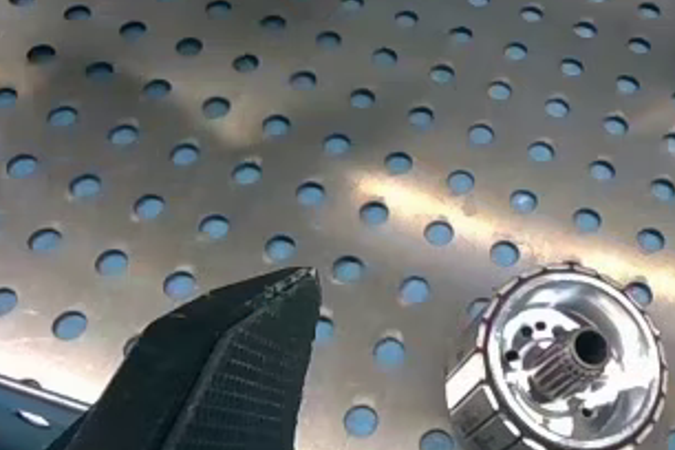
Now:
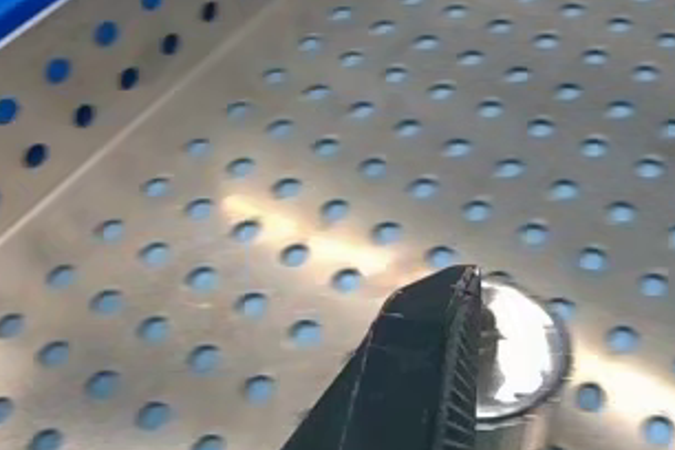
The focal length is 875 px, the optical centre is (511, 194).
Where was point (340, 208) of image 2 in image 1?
out of view
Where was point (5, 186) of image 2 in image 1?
out of view
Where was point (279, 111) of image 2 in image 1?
out of view
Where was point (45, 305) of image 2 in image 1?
out of view
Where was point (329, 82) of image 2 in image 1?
out of view
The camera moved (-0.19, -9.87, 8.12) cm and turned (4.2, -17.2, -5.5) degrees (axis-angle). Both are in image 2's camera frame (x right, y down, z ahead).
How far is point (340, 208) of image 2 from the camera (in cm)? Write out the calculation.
Match in image 1: out of view, so can't triangulate
Estimated depth ≈ 21.6 cm
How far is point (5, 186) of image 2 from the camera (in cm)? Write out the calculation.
Match in image 1: out of view, so can't triangulate
Estimated depth ≈ 20.8 cm
